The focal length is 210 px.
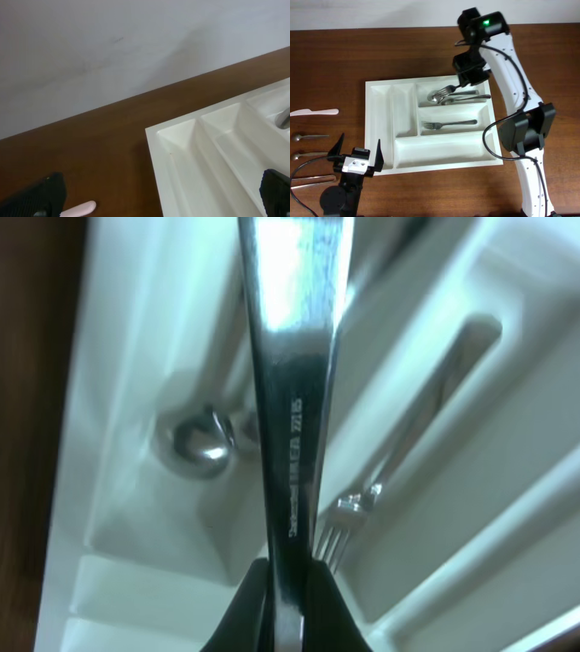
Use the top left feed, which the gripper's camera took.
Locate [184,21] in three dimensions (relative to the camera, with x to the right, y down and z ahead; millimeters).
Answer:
(105, -233, 540)

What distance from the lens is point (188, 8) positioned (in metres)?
0.526

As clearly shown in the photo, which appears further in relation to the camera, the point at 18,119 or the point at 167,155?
the point at 18,119

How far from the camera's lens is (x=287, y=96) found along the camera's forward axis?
1.130ft

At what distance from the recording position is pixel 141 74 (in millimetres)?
598

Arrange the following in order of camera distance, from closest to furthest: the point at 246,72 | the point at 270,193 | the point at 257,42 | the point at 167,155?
the point at 270,193
the point at 167,155
the point at 246,72
the point at 257,42

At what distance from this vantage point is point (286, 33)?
56.1cm

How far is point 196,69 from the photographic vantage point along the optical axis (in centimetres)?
59.8

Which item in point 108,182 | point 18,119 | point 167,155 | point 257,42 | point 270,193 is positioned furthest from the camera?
point 18,119

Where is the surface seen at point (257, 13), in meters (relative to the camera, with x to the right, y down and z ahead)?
(0.309, -0.262, 0.537)

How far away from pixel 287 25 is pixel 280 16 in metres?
0.036

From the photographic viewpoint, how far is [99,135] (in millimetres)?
498

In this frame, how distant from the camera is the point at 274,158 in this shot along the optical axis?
27.5cm

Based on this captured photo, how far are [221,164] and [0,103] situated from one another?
0.614 meters

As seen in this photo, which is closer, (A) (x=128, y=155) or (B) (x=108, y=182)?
(B) (x=108, y=182)

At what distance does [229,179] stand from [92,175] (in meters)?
0.239

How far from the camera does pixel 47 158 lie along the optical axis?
1.594 feet

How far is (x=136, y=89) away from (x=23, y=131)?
364 millimetres

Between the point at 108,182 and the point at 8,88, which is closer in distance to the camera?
the point at 108,182

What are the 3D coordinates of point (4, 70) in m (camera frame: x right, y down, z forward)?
(-0.368, -0.100, 0.577)

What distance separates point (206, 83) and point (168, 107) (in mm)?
133

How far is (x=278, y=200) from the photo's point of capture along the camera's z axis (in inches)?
3.04

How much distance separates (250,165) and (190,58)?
371 mm
